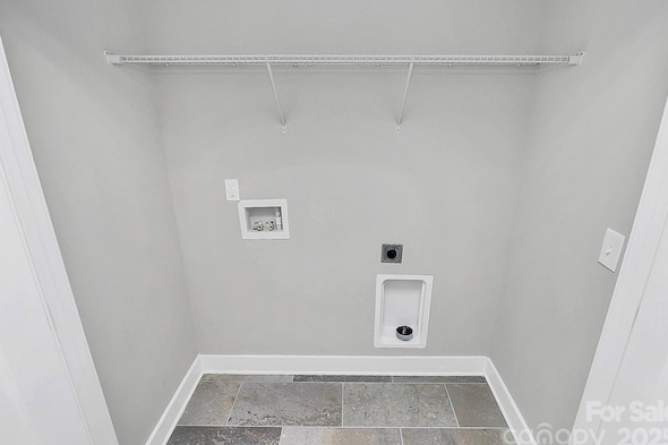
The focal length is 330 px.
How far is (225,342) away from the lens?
2.09 m

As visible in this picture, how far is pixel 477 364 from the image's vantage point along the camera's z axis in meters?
2.06

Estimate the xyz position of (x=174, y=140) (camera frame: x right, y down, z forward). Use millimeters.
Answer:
(-814, -417, 1693)

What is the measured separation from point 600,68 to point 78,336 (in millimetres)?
2008

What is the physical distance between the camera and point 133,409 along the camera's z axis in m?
1.45

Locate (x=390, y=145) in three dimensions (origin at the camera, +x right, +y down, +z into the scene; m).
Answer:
(0.29, -0.39, 1.66)

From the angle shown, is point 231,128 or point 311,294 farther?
point 311,294

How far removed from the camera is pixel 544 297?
1470 mm

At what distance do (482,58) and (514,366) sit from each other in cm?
154

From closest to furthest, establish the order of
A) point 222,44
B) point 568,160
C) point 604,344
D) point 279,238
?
point 604,344, point 568,160, point 222,44, point 279,238

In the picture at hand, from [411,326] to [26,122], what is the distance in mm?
2038

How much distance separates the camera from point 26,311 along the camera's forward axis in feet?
2.93

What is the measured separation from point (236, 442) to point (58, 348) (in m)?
1.06

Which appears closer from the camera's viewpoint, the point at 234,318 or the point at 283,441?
the point at 283,441

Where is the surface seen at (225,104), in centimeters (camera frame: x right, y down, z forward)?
(-53, -58, 163)

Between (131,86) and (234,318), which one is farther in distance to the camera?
(234,318)

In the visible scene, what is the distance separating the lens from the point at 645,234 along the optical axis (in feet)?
2.88

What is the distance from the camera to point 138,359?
1.49 metres

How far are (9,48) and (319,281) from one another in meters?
1.53

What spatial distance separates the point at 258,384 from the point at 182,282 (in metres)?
0.79

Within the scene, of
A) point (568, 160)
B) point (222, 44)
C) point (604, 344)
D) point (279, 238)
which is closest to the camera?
point (604, 344)

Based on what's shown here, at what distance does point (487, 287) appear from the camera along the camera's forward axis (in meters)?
1.89

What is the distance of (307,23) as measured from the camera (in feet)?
4.93
